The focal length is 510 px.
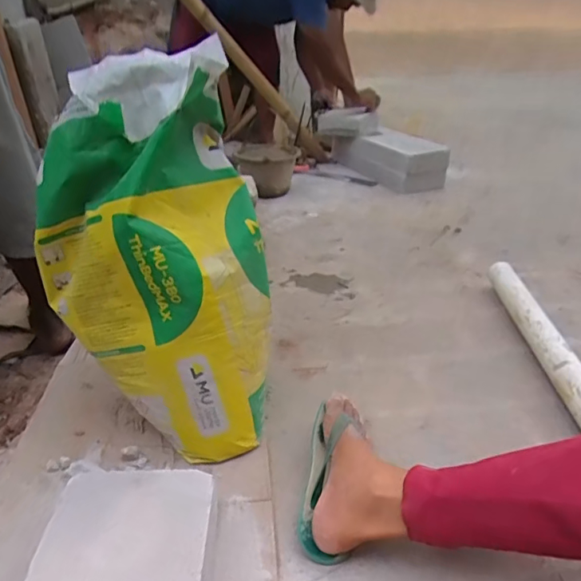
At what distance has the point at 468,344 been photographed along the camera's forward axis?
1017 millimetres

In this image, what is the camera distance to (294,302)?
114.7 centimetres

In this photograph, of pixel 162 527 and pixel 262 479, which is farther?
pixel 262 479

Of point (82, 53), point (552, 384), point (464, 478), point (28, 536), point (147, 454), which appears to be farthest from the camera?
point (82, 53)

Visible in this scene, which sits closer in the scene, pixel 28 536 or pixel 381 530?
pixel 381 530

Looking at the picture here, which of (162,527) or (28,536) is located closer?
(162,527)

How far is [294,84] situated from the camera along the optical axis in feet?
6.599

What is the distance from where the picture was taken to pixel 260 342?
30.03 inches

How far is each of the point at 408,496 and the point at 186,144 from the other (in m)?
0.534

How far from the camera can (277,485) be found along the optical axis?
0.733 m

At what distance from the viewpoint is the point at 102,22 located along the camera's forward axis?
177.2cm

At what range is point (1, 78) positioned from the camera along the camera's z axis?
861mm

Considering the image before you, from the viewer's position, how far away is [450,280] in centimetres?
126.2

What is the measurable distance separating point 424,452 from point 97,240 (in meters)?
0.575

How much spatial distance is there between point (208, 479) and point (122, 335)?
23.5 cm

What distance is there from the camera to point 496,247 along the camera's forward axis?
137.2 centimetres

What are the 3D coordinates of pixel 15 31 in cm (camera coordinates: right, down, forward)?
(-84.1, -79.2, 156.0)

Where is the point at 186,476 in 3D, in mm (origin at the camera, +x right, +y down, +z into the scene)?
(-133, 237, 649)

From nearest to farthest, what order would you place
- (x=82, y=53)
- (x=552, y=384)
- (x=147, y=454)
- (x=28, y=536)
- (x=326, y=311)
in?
(x=28, y=536)
(x=147, y=454)
(x=552, y=384)
(x=326, y=311)
(x=82, y=53)

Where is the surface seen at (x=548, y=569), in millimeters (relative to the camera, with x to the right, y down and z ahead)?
(311, 336, 614)

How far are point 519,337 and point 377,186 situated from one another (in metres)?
0.968

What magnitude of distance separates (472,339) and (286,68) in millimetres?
1400

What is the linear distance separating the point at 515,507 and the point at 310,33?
1.391 metres
